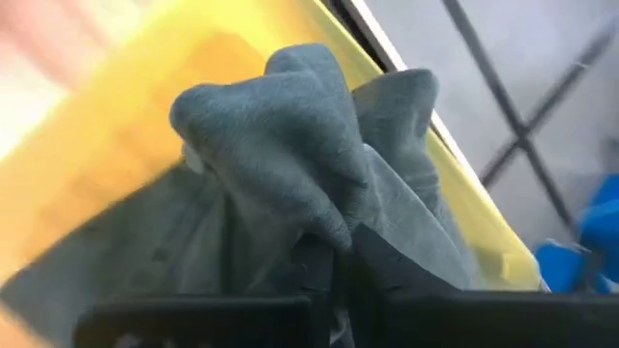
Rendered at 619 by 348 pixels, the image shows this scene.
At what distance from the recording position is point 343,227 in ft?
0.289

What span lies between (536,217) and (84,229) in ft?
6.516

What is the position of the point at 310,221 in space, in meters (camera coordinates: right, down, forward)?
(0.001, 0.013, 0.087)

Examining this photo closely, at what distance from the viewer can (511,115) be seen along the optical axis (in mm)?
1500

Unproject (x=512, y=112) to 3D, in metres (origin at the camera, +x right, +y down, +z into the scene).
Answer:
(0.988, -0.305, 1.501)

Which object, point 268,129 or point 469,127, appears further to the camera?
point 469,127

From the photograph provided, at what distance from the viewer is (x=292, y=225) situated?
93 mm

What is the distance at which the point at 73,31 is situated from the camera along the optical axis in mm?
158

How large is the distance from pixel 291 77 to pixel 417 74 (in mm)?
63

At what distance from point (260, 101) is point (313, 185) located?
2.8 cm

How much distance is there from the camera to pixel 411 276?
0.065 metres

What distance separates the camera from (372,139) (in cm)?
12.6

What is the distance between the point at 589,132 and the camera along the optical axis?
1.753m

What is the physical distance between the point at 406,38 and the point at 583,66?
118.8 cm

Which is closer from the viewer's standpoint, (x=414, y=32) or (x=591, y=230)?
(x=414, y=32)

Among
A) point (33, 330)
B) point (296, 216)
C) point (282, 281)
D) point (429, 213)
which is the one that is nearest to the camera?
point (282, 281)

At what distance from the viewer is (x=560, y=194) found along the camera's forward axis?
5.565 feet

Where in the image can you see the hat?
(174, 251)
